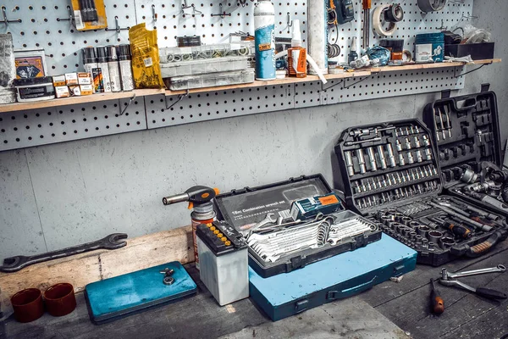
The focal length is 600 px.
distance from the blue metal toolbox at pixel (x=330, y=278) to the combination wrench set at pixel (x=305, y=235) is roughly 0.16 m
From the camera's viewpoint, the closer of the black socket set case at pixel (x=406, y=191) and the combination wrench set at pixel (x=305, y=235) is the combination wrench set.
Taking depth into account, the black socket set case at pixel (x=406, y=191) and the teal metal tray at pixel (x=136, y=291) are 0.84 m apart.
The photo places the aerosol can at pixel (x=197, y=208) at a depth of 1.44 m.
